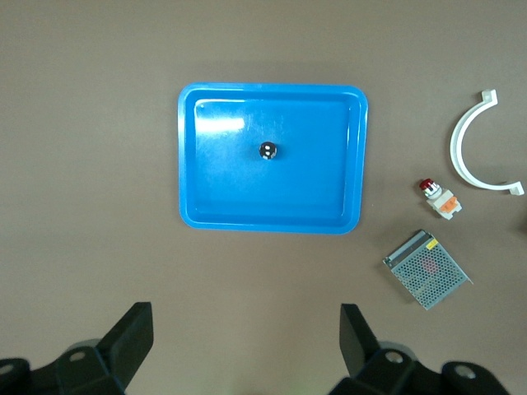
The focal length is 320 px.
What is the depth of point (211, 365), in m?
0.683
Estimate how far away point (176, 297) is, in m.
0.658
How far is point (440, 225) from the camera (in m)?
0.613
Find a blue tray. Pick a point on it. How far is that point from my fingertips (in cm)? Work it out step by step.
Where the fingertips would meet: pixel (246, 321), depth: about 16.4 cm
Blue tray: pixel (306, 189), depth: about 60.9 cm
Forward = object depth - fingertip depth = 60.9 - 16.4 = 44.5 cm
Right of the fingertips: about 8.8 cm
Down from the fingertips: about -8.4 cm
Total distance = sqrt(forward^2 + right^2 + down^2) = sqrt(44.5^2 + 8.8^2 + (-8.4)^2) = 46.1 cm
